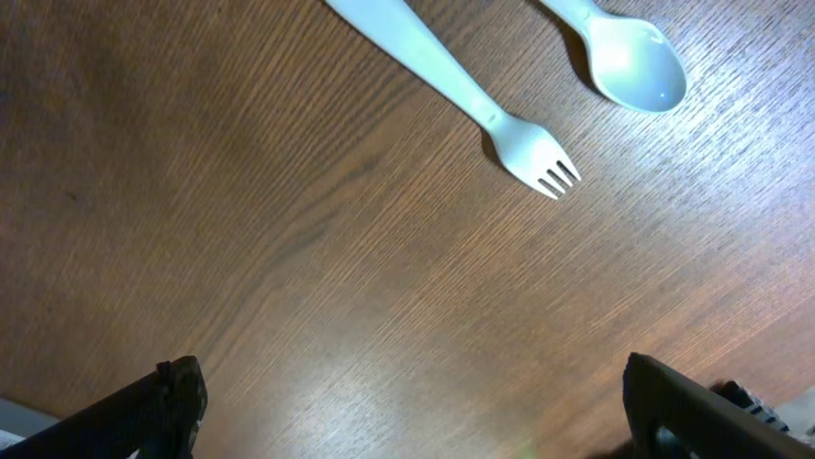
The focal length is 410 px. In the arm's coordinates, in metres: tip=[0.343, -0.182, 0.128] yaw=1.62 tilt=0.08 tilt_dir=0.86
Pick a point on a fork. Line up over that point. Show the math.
Fork: pixel (386, 21)
Spot straight below the gripper: (390, 173)
Gap right in the image ≈ -0.001 m
Gap up in the image ≈ 0.071 m
Image right, in the arm's axes = (cos(yaw), sin(yaw)) = (cos(1.62), sin(1.62)) = (-0.049, 0.999)
Image up, in the arm's axes = (-sin(yaw), cos(yaw)) = (-0.999, -0.049)
Move = gap right × image right + gap up × image up = -0.001 × (-0.049, 0.999) + 0.071 × (-0.999, -0.049) = (-0.071, -0.004) m
New position = tip + move = (0.343, -0.182) + (-0.071, -0.004) = (0.272, -0.186) m
Distance to move = √((-0.071)² + (-0.004)²) = 0.071 m
Lined up to begin with (within 0.02 m)? 0.071 ≥ 0.02, so no
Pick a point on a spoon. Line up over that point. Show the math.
Spoon: pixel (638, 70)
Spot straight below the gripper: (390, 173)
Gap right in the image ≈ 0.114 m
Gap up in the image ≈ 0.051 m
Image right, in the arm's axes = (cos(yaw), sin(yaw)) = (cos(1.62), sin(1.62)) = (-0.049, 0.999)
Image up, in the arm's axes = (-sin(yaw), cos(yaw)) = (-0.999, -0.049)
Move = gap right × image right + gap up × image up = 0.114 × (-0.049, 0.999) + 0.051 × (-0.999, -0.049) = (-0.057, 0.111) m
New position = tip + move = (0.343, -0.182) + (-0.057, 0.111) = (0.286, -0.071) m
Distance to move = √((-0.057)² + 0.111²) = 0.125 m
Lined up to begin with (within 0.02 m)? 0.125 ≥ 0.02, so no
